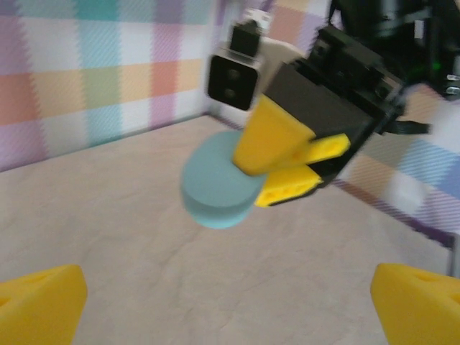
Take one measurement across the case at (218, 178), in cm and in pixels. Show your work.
Physical size ~ 4.4 cm
Edge pixels: (200, 146), (242, 219)
Apparent size = sqrt((242 - 200)**2 + (219 - 146)**2) = 84 px
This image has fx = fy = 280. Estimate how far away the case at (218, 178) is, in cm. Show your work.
Depth = focal length * physical size / apparent size = 280 * 4.4 / 84 = 14.7 cm
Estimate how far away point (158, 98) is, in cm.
75.1
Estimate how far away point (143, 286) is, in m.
0.385
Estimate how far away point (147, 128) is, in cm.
76.8
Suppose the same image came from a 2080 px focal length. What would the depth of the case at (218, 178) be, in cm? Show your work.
Depth = focal length * physical size / apparent size = 2080 * 4.4 / 84 = 109.0 cm
